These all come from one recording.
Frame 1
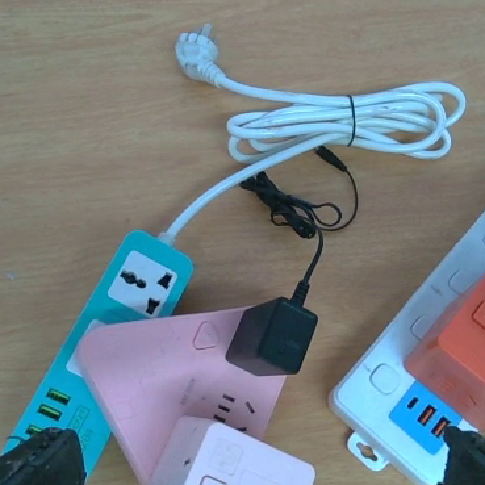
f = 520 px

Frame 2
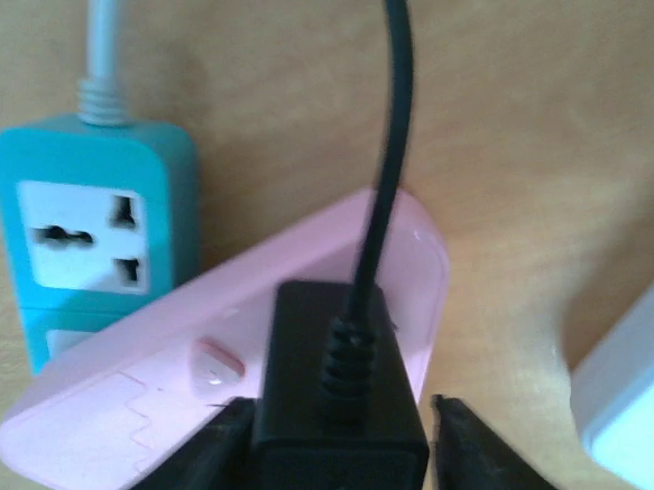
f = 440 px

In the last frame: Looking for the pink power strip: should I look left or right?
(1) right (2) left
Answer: 2
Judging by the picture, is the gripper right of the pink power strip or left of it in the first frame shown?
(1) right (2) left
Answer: 1
